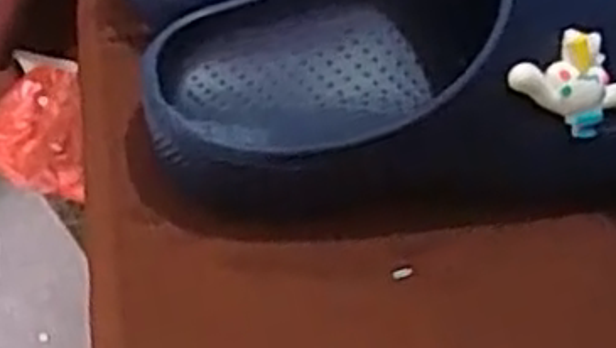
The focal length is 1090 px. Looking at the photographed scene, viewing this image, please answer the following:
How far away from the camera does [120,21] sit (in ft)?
1.634

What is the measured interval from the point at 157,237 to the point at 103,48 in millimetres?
101

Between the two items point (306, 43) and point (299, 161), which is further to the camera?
point (306, 43)

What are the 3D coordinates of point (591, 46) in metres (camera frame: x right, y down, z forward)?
(0.108, -0.048, 0.412)

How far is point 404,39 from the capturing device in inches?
18.12

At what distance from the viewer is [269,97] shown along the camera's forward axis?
0.452 metres

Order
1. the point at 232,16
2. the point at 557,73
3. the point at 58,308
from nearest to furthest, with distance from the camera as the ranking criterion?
the point at 557,73 → the point at 232,16 → the point at 58,308

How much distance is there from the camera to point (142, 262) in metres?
0.439

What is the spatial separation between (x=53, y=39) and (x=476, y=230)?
294 mm

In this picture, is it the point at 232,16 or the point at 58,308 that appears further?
the point at 58,308

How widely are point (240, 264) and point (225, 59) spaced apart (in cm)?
8.4

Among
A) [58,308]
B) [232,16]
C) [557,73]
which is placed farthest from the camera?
[58,308]

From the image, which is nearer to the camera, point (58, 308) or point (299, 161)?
point (299, 161)

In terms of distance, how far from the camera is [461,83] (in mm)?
396

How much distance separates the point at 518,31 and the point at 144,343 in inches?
7.36

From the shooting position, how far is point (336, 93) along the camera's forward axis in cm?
45.6

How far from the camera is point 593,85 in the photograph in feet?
1.354

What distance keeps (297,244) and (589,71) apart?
13.3 cm

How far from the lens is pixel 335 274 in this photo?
43.8 centimetres

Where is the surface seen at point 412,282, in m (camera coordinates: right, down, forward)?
(0.042, 0.044, 0.440)

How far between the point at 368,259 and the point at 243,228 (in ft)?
0.170

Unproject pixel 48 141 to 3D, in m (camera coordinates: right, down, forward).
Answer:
(-0.195, -0.025, 0.826)

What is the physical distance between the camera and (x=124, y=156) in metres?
0.451
